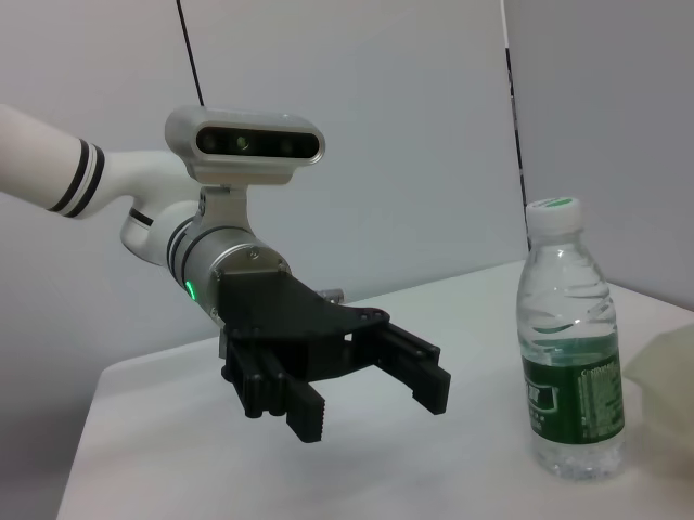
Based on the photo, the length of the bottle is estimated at 179 mm.
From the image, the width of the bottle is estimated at 59 mm.
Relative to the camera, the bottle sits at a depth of 401 mm.
